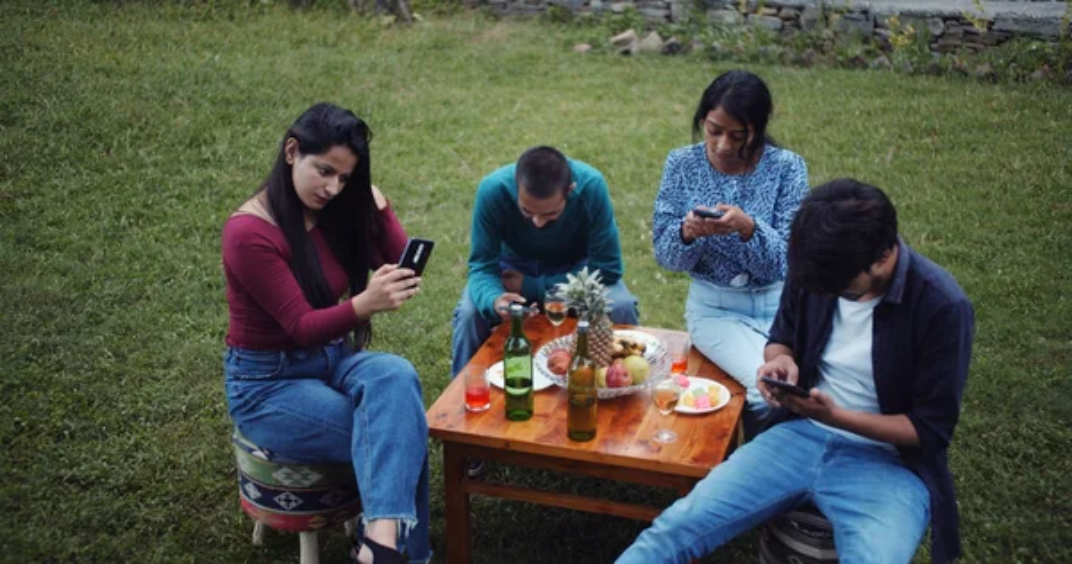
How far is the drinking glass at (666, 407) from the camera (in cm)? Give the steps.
Endpoints: (667, 377), (667, 443)
Actual size ≈ 23.8 cm
Size in the image = 443 − 377 = 66 px
Focal length ≈ 980 px
Distance from the camera = focal length × actual size ÷ size in the image = 980 × 23.8 ÷ 66 = 353.4 cm
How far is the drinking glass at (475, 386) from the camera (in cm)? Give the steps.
Endpoints: (475, 365), (477, 413)
Actual size ≈ 17.3 cm
Size in the image = √((477 − 475)² + (413 − 365)²) = 48 px
Distance from the camera = focal length × actual size ÷ size in the image = 980 × 17.3 ÷ 48 = 353.2 cm
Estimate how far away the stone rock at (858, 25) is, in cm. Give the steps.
Endpoints: (840, 21), (874, 26)
Actual size ≈ 36.4 cm
Size in the image = √((874 − 840)² + (26 − 21)²) = 34 px
Distance from the camera = focal length × actual size ÷ size in the image = 980 × 36.4 ÷ 34 = 1049.2 cm
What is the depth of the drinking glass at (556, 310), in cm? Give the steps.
Endpoints: (549, 289), (560, 325)
Actual size ≈ 14.8 cm
Size in the image = √((560 − 549)² + (325 − 289)²) = 38 px
Distance from the camera = focal length × actual size ÷ size in the image = 980 × 14.8 ÷ 38 = 381.7 cm
